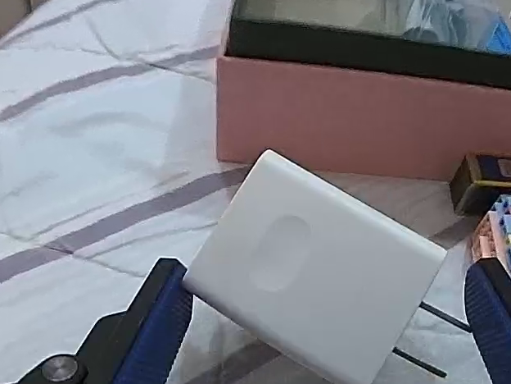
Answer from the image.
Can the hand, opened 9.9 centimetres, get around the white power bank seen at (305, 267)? Yes.
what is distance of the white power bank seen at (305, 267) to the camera That's 10.8 centimetres.
